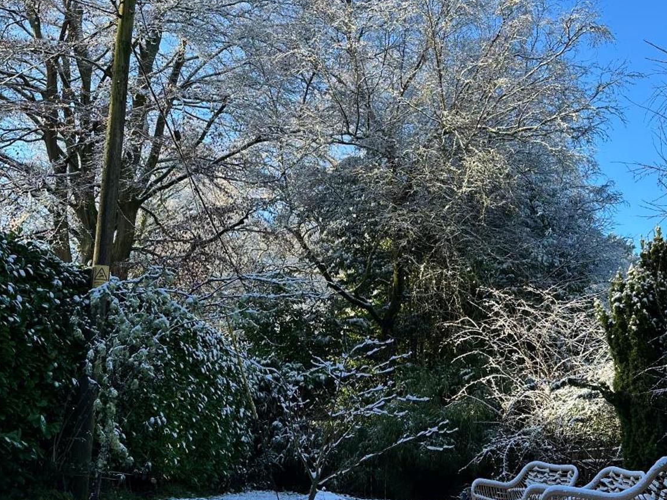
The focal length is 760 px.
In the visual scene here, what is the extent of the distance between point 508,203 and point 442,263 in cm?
163

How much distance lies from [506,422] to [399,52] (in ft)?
24.0

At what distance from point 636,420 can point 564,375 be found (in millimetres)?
2571

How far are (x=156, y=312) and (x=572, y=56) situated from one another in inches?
411

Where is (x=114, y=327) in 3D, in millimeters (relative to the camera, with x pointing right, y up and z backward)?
(-1934, -682, -6863)

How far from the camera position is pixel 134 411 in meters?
7.76

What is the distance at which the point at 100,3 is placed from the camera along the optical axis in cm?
1196

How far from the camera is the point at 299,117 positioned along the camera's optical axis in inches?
535

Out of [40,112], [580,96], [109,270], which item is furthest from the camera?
[580,96]

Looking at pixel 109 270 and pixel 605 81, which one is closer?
pixel 109 270

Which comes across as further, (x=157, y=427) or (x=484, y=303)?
(x=484, y=303)

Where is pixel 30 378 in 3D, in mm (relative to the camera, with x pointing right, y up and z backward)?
(-2492, -1056, -6442)

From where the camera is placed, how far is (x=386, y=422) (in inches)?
431

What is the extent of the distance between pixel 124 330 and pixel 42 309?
105 cm

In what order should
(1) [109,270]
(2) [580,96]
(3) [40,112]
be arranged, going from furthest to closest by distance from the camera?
(2) [580,96] → (3) [40,112] → (1) [109,270]

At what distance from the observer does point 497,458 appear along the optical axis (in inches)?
405

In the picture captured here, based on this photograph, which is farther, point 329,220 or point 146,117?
point 329,220

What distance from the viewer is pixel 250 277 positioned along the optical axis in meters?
8.23

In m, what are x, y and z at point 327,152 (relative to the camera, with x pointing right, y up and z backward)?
(-0.09, 1.80, -13.93)

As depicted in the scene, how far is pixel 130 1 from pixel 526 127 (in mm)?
7440

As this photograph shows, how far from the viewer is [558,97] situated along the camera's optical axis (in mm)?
13737

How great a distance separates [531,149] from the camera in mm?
14083

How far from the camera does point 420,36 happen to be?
13982 mm
